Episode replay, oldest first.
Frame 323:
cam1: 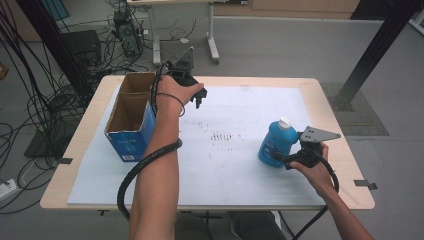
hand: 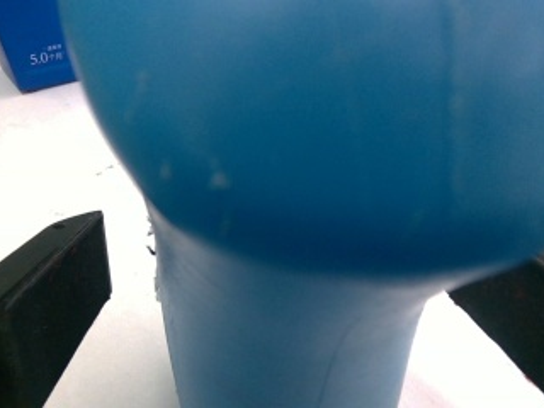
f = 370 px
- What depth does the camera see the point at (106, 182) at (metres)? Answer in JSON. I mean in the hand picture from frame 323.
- {"answer_m": 0.255}
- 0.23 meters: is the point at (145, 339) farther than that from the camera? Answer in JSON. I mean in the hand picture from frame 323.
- {"answer": false}
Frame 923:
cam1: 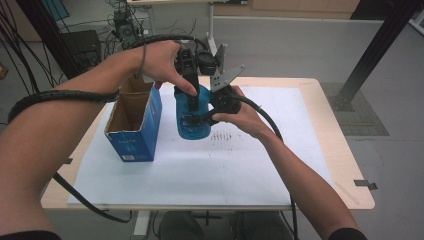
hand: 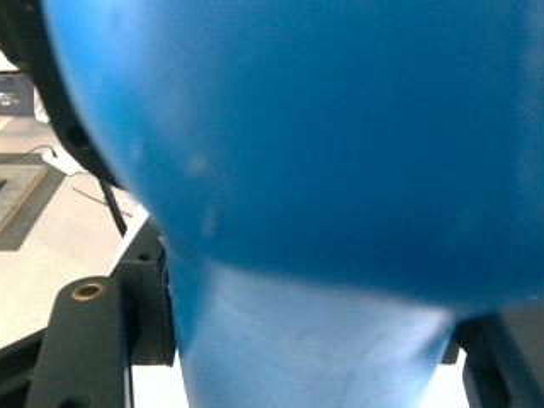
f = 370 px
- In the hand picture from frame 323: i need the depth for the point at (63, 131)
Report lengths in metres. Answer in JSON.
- {"answer_m": 0.308}
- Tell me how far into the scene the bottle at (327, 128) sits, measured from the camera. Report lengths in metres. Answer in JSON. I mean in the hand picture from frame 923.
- {"answer_m": 0.041}
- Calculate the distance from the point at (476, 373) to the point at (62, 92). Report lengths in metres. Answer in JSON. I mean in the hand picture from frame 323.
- {"answer_m": 0.415}
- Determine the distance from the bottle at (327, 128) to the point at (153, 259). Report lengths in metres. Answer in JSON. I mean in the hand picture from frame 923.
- {"answer_m": 0.055}
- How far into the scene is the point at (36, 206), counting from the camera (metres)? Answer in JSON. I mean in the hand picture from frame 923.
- {"answer_m": 1.420}
